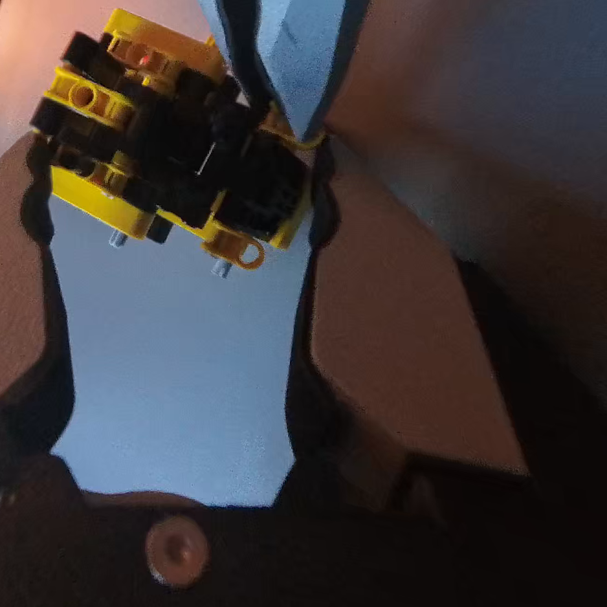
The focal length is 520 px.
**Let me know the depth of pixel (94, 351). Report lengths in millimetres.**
The depth is 223 millimetres.

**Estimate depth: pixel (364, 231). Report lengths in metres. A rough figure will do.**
Around 0.10 metres.

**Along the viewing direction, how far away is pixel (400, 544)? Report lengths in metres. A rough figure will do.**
It's about 0.06 metres away.

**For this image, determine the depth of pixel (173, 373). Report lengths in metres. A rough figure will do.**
0.19 metres, roughly.

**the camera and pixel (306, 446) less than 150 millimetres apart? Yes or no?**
Yes.

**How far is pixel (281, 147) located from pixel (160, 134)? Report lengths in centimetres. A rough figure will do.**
Straight line: 3 centimetres.

